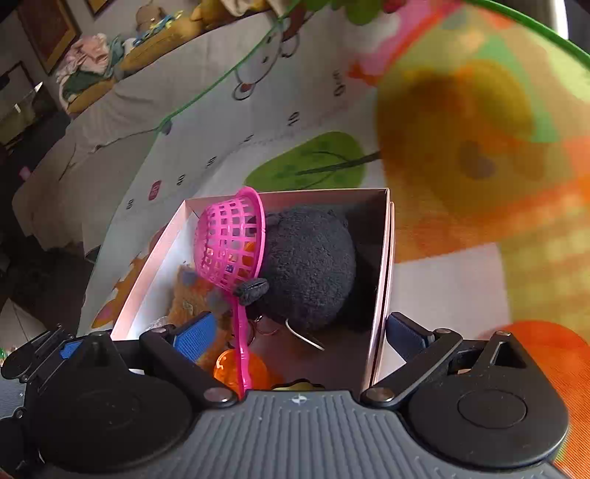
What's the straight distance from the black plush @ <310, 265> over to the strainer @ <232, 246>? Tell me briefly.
Around 4.4 centimetres, point to point.
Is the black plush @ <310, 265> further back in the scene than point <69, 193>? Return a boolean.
false
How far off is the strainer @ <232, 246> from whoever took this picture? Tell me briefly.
Maybe 13.8 centimetres.
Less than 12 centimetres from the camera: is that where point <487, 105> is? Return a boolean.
false
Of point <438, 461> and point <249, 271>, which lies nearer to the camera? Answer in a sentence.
That would be point <438, 461>.
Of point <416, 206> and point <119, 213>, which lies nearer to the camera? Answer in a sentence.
Pretty sure it's point <416, 206>.
